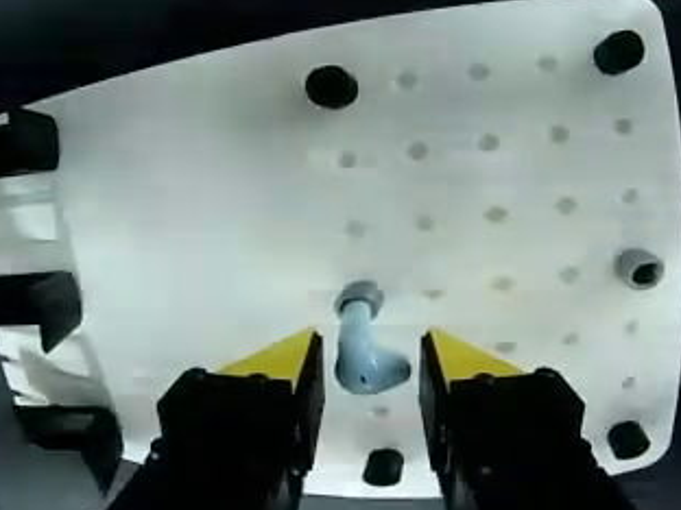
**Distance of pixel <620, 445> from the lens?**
12.0 cm

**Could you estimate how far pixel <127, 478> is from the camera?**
19.3 cm

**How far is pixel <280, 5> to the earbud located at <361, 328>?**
10.0 cm

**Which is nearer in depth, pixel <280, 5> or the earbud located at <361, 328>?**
the earbud located at <361, 328>

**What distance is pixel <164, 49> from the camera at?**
14.3 cm

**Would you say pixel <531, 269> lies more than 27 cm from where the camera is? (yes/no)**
no

